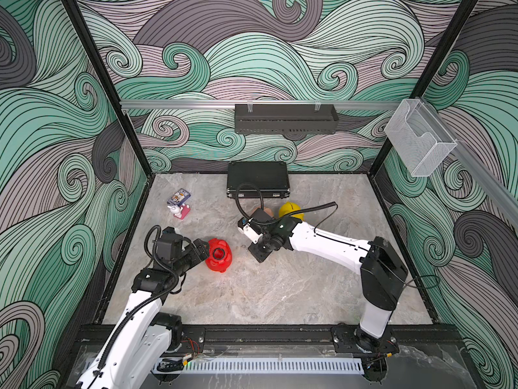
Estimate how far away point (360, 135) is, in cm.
111.7
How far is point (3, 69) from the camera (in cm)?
54.7
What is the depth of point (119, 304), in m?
0.822
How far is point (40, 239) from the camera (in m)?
0.634
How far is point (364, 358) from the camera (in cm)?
73.3
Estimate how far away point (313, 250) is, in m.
0.568
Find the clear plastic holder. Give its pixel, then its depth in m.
(418, 138), 0.806 m
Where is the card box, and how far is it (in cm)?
(181, 195), 112.2 cm
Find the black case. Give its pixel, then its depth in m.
(256, 179), 1.145 m
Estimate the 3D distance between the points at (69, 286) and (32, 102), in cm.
53.6
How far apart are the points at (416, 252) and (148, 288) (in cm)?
100.3
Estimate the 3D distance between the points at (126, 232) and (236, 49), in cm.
88.5
